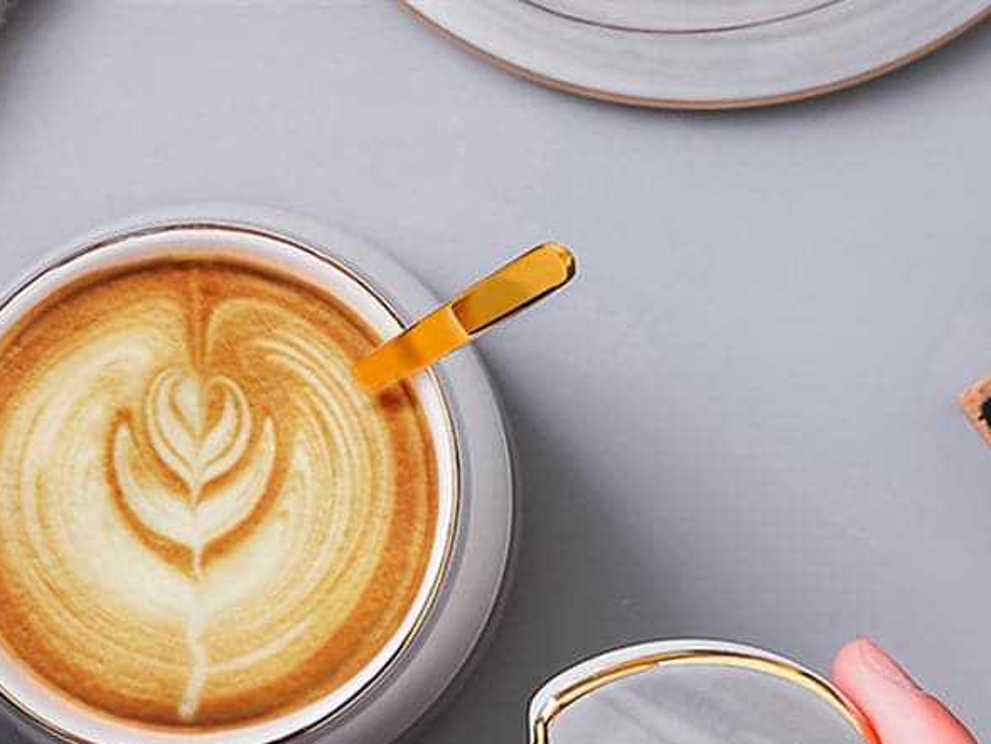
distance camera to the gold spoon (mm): 390
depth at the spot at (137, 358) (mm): 416
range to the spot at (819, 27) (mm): 434
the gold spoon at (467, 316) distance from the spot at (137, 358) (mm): 59
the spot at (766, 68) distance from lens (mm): 439
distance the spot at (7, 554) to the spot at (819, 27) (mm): 167
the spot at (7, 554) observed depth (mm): 414
